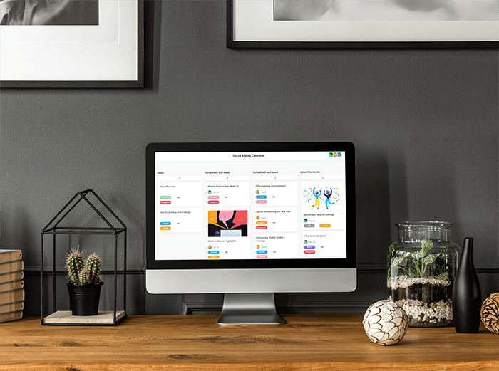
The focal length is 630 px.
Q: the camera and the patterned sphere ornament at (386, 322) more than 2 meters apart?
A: No.
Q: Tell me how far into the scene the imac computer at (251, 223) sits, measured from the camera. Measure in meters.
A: 1.97 meters.
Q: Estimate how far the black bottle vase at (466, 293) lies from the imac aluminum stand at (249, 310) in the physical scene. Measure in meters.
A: 0.65 meters.
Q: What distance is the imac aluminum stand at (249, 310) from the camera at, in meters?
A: 1.99 meters.
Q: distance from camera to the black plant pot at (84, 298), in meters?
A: 1.96 meters.
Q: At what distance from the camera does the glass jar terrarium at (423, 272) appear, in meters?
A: 1.90 meters.
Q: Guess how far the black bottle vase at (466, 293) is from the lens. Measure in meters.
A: 1.82 meters.
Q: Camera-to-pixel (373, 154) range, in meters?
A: 2.17 meters.
